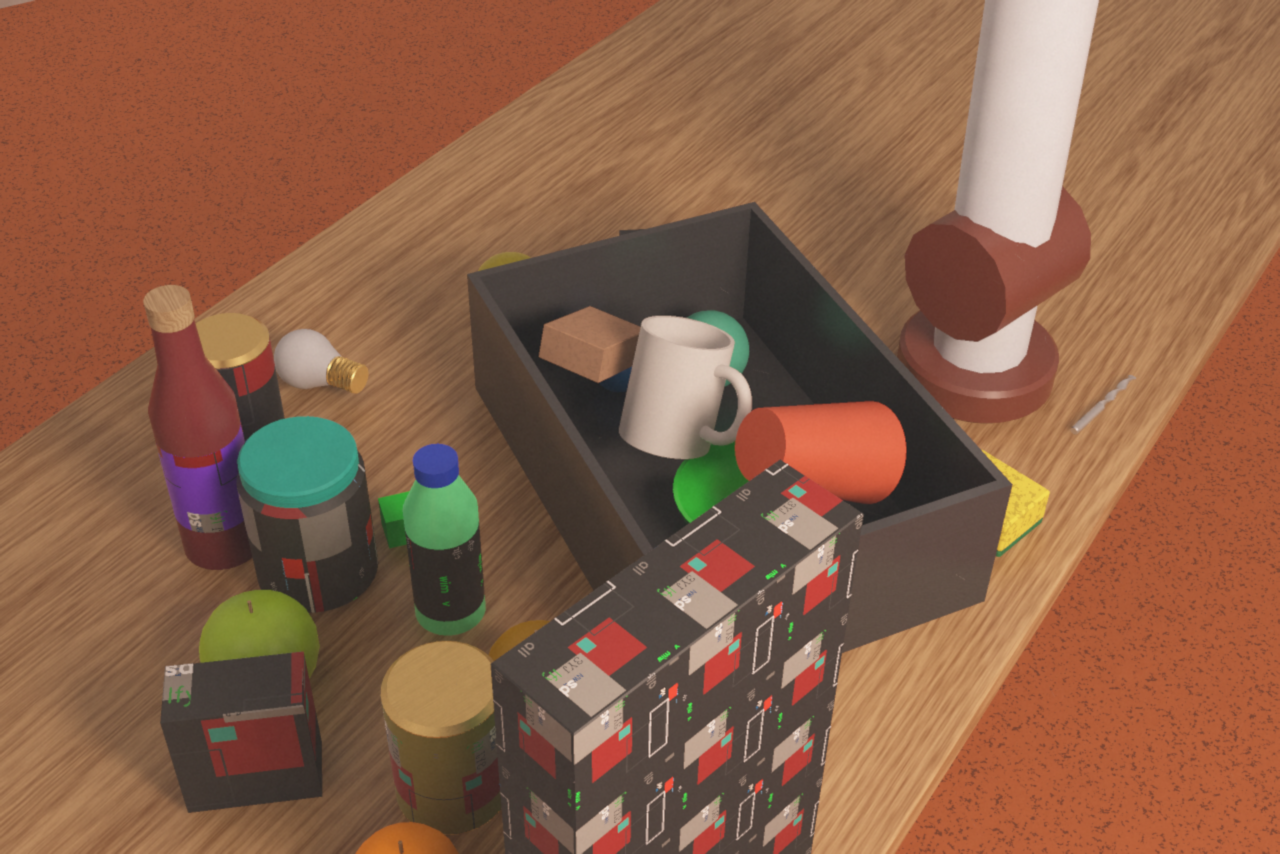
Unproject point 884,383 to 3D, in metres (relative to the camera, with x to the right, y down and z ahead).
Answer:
(0.186, -0.033, 1.184)

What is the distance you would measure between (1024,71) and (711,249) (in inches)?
12.60

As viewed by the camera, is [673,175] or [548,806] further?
[673,175]

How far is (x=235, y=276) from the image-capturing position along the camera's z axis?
8.973 feet

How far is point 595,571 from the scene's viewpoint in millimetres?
1133

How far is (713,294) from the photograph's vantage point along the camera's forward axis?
136.2cm

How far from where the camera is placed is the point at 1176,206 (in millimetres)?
1545

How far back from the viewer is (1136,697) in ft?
6.774

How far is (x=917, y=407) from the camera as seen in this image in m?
1.147

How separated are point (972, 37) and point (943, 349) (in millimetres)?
644

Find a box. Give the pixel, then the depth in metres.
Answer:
(242,731), 0.958 metres

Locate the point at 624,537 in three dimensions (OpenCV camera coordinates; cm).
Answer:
(-1.0, 7.4, 104.4)

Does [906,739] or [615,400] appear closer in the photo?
[906,739]

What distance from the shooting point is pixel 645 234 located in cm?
128.7

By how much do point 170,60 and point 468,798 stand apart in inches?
106.15

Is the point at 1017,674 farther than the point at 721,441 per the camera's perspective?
Yes

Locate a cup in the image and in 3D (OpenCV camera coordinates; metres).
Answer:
[827,446], at (0.130, 0.014, 1.078)

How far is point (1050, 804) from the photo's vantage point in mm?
1937

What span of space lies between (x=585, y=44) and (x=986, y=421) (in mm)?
2284
